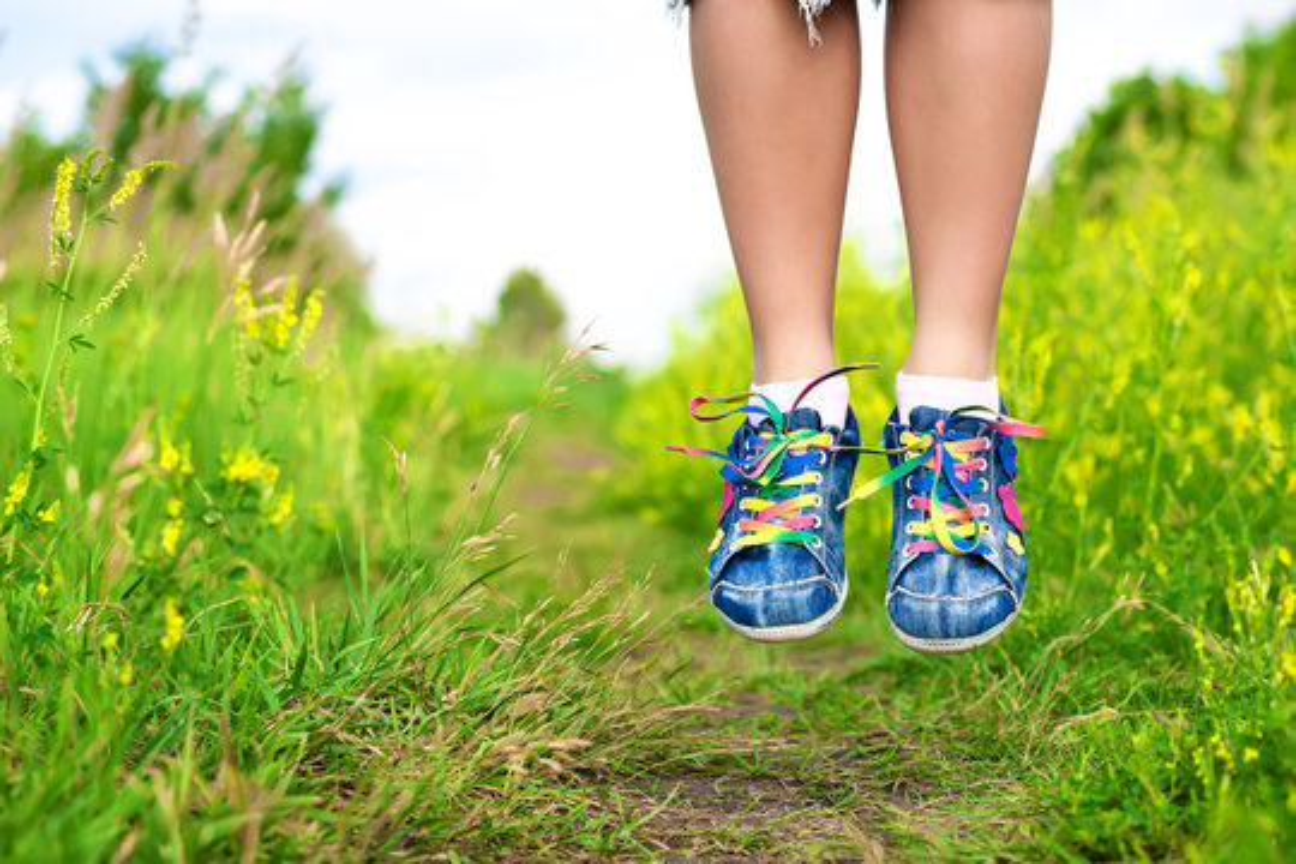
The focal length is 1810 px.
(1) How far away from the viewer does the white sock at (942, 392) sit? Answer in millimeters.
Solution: 1172 mm.
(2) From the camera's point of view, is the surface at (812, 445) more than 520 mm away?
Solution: Yes.
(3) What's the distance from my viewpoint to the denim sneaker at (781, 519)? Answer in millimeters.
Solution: 1174 mm.
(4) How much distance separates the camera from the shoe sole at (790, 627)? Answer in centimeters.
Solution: 115.6 cm.
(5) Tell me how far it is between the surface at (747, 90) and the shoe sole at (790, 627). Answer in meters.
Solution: 0.347 m.
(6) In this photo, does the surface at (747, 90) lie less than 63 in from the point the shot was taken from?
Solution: Yes.
